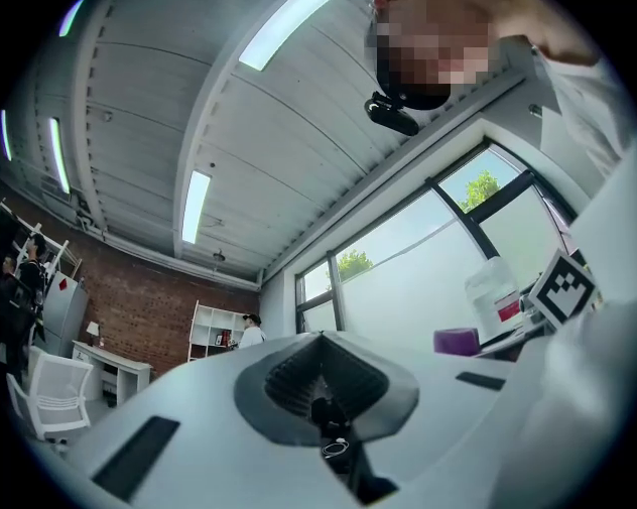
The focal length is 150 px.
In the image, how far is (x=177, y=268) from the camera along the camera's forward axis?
2210 millimetres

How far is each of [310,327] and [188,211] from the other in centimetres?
231.2

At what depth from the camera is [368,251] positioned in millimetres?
1888

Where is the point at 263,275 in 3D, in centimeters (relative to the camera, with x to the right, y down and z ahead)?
(-120.8, 46.7, 321.2)

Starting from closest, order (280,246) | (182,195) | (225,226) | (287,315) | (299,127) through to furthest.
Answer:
1. (299,127)
2. (182,195)
3. (225,226)
4. (287,315)
5. (280,246)

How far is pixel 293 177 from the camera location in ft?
5.38

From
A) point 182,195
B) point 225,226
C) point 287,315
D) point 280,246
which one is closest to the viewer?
point 182,195

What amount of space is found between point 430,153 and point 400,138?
374mm

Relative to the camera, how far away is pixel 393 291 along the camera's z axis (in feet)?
4.81

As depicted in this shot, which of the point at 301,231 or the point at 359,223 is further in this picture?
the point at 301,231

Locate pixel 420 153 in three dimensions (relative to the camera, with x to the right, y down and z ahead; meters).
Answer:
(1.093, -1.081, 1.269)

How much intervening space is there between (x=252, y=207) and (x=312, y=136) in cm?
115.7

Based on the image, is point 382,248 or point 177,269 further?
point 177,269

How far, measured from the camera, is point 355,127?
123.3cm

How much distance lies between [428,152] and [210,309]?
387.7cm

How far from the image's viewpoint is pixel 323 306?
2227 millimetres

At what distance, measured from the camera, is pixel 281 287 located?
8.625 feet

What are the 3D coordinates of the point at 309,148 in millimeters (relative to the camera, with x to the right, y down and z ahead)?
(-88, -1099, 1388)

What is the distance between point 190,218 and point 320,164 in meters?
1.61

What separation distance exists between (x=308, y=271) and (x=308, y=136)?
2.10m

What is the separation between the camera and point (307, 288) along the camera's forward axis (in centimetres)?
269.5

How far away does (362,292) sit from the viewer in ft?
5.79

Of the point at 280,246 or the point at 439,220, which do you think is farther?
the point at 280,246
